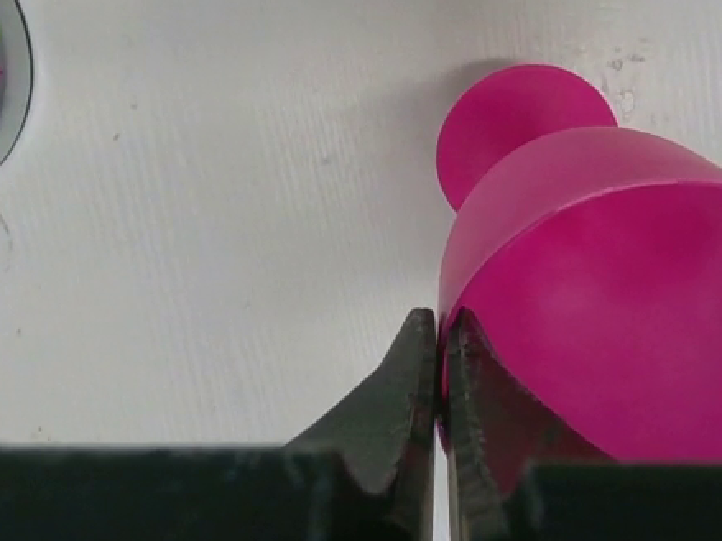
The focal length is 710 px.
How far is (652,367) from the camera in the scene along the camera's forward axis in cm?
16.9

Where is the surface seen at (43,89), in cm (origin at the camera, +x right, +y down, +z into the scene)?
(-14.6, -8.5, 34.7)

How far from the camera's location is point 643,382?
0.553 feet

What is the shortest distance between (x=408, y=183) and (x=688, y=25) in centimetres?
15.1

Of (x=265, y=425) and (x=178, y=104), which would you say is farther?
(x=265, y=425)

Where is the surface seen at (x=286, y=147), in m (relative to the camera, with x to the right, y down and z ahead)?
(-0.034, -0.059, 0.342)

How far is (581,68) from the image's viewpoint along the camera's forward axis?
319 mm

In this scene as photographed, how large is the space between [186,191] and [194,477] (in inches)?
13.00

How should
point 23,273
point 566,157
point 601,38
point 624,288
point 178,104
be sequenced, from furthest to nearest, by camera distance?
1. point 23,273
2. point 178,104
3. point 601,38
4. point 624,288
5. point 566,157

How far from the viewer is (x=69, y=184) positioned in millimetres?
357

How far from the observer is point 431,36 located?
0.322 metres

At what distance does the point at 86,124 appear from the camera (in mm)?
349

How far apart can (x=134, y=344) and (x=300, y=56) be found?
16.6cm

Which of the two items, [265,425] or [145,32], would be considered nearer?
[145,32]

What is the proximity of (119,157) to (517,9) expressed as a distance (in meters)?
0.200

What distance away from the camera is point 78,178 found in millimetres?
356

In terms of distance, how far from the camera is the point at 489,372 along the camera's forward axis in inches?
4.09

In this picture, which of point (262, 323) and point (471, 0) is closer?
point (471, 0)

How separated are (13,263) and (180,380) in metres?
0.098

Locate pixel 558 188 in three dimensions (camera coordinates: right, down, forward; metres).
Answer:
(0.038, -0.016, 0.132)

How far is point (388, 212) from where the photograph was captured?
0.345 meters

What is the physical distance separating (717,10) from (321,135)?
0.638ft

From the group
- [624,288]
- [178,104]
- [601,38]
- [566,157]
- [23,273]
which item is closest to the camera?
[566,157]
